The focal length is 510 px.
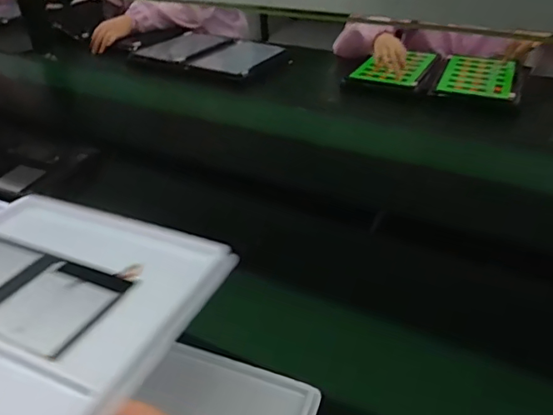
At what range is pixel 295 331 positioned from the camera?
1093 millimetres

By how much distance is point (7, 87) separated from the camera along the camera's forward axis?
1803 mm

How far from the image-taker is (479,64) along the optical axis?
1.136m

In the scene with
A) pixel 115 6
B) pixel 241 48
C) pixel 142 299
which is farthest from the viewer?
pixel 115 6

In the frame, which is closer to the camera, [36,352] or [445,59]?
[36,352]

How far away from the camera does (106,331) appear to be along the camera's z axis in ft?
1.224

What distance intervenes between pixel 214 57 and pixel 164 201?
1.489ft

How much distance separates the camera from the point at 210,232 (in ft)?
3.904

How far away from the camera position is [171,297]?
1.296 feet

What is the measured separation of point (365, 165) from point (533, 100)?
0.391 meters

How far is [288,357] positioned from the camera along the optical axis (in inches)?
42.40

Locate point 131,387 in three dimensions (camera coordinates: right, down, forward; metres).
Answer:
(-0.096, 0.119, 0.339)

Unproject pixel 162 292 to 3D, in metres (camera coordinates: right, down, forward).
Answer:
(-0.089, 0.066, 0.401)

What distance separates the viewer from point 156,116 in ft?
3.903

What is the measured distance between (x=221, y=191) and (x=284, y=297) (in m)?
0.282

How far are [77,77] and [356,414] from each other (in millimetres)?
1327

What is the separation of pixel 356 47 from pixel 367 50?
0.041m

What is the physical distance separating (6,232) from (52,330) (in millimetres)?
153

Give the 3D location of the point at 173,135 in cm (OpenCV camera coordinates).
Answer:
(-24.0, -16.8, 119.7)

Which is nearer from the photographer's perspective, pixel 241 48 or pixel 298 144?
pixel 298 144

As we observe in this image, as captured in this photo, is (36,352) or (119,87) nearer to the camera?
(36,352)

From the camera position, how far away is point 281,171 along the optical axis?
1.161 metres

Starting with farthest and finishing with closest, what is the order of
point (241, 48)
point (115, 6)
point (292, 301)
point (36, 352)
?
point (115, 6) > point (241, 48) > point (292, 301) > point (36, 352)
